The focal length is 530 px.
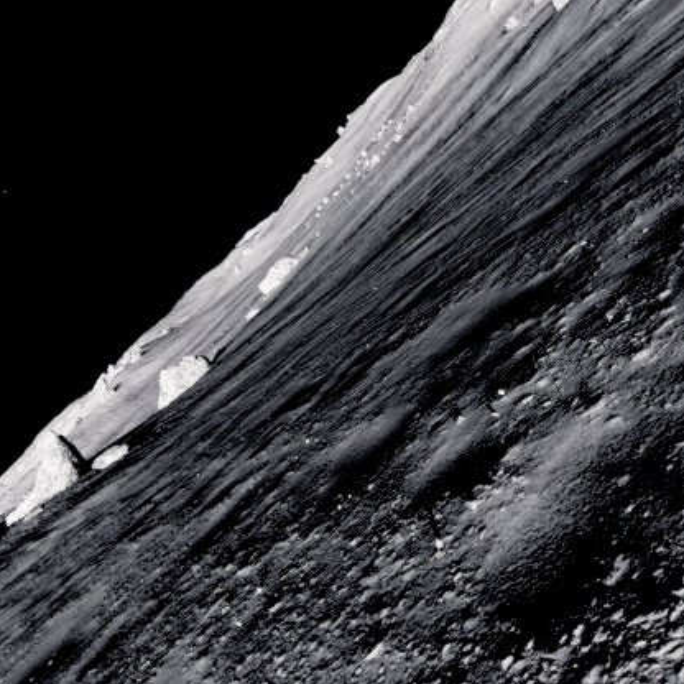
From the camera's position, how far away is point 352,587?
282cm

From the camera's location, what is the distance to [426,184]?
29422 mm

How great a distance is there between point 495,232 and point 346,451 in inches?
182

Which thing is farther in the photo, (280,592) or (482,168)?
(482,168)

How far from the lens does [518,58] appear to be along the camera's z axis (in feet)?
151

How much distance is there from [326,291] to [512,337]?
17.9 metres

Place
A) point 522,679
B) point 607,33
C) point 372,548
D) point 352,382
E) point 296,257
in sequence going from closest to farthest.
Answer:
point 522,679
point 372,548
point 352,382
point 607,33
point 296,257

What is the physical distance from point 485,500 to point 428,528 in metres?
0.35

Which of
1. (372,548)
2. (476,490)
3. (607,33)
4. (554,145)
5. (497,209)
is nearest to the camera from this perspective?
(476,490)

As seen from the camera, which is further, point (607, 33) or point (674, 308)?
point (607, 33)

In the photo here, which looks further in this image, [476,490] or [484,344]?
[484,344]

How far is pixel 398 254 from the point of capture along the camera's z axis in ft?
47.4

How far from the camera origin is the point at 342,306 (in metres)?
13.7

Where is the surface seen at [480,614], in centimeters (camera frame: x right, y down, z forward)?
(53, 104, 208)

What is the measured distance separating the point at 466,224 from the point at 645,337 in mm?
8024

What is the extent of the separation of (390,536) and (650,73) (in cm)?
1124

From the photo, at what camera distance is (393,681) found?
2.11m

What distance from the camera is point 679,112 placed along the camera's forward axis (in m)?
6.15

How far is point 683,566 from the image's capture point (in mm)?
1690

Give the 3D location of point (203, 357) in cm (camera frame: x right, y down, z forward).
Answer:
(-1246, 131, 4621)

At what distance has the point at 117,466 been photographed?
58.7ft

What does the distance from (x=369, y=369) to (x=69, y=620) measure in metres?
4.86

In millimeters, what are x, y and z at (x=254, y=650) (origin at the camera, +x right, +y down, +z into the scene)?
(-504, 1731, 2989)
